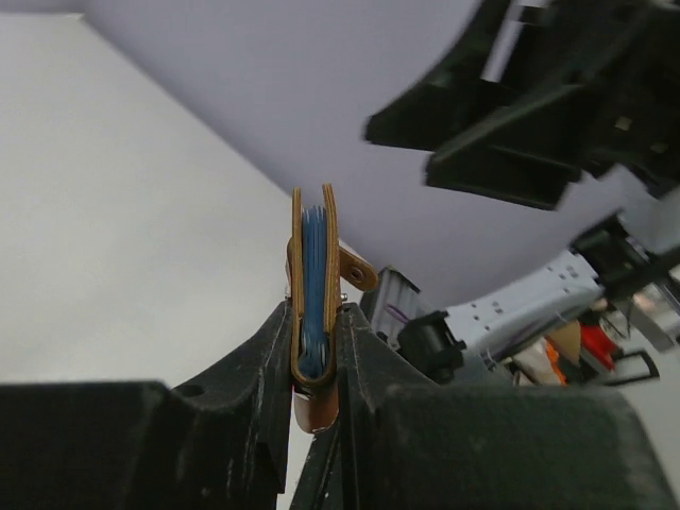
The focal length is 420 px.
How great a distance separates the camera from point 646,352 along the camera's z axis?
1716 millimetres

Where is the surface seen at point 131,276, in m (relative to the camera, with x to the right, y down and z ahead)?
(-0.239, 0.019, 0.467)

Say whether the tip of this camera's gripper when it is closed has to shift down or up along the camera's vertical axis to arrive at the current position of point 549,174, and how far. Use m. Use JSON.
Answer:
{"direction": "up", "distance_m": 0.064}

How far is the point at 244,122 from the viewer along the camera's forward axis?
2.590ft

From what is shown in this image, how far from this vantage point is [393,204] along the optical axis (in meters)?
0.801

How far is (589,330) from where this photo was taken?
1.340m

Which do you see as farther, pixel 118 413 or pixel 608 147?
pixel 608 147

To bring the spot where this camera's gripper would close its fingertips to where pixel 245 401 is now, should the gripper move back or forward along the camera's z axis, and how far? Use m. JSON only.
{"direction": "back", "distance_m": 0.085}

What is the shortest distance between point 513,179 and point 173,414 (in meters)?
0.212

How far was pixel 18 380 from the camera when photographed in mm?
337

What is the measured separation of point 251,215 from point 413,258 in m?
0.341

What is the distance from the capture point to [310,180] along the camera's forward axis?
815 millimetres

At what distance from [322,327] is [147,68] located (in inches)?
32.97

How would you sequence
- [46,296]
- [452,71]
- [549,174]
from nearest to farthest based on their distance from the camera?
[549,174], [452,71], [46,296]

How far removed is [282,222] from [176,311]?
0.981ft

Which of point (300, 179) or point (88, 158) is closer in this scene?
point (88, 158)

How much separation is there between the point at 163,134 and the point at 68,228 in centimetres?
27.9

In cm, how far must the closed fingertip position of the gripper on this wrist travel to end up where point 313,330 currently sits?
2.5

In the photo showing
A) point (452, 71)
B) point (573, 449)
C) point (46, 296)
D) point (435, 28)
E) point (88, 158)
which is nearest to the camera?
point (573, 449)

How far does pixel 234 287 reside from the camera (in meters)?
0.560

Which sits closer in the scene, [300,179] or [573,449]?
[573,449]

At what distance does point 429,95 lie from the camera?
0.809 ft

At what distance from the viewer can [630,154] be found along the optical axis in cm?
27.4

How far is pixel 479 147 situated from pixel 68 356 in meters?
0.386

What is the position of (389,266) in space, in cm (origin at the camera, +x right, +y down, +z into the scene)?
(9.7, 1.2, 86.6)

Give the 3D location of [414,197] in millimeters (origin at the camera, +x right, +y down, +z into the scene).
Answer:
(136, -119, 785)

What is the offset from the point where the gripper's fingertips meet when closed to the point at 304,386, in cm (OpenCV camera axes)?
(-0.4, 1.6, -3.5)
